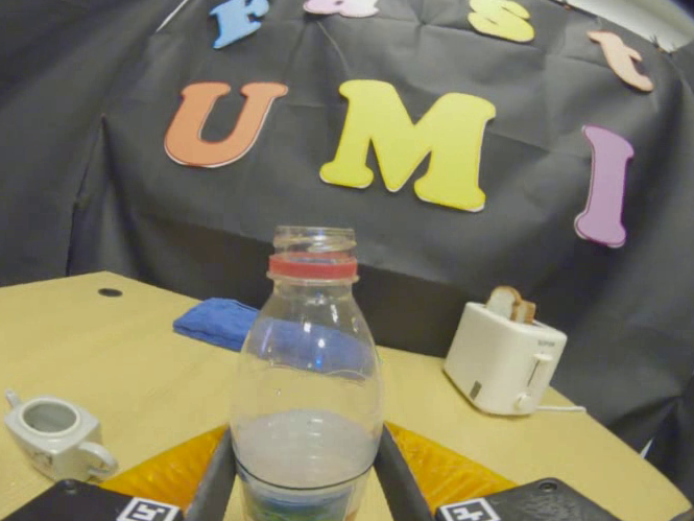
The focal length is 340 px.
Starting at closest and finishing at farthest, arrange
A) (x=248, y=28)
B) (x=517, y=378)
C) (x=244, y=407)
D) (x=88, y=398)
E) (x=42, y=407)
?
(x=244, y=407) < (x=42, y=407) < (x=88, y=398) < (x=517, y=378) < (x=248, y=28)

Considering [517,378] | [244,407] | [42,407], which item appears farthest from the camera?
[517,378]

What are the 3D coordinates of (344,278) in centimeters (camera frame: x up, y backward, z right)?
(-0.7, -10.9, -0.1)

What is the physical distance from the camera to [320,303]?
10.8 cm

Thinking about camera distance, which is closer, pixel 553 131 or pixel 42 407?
pixel 42 407

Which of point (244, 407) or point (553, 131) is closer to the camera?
point (244, 407)

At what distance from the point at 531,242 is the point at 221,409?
2.101 feet

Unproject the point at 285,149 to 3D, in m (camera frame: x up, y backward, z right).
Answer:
(0.297, -0.744, -0.138)

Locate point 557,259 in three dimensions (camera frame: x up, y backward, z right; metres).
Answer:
(0.010, -0.602, 0.440)

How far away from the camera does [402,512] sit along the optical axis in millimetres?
75

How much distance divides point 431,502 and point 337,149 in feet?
2.439

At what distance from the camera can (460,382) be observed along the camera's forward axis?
0.528m

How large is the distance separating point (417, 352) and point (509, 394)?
30.0cm

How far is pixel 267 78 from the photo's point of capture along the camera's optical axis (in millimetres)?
784

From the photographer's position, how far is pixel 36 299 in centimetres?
46.7

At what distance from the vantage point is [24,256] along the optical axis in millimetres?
662

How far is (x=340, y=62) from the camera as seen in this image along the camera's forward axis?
737 mm

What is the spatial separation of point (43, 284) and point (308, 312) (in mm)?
859

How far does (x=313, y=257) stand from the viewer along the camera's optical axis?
0.106m

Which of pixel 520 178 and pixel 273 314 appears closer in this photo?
pixel 273 314

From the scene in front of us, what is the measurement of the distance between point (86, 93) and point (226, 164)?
631 millimetres

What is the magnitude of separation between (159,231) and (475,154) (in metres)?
0.800

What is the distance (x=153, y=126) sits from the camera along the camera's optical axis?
0.824m
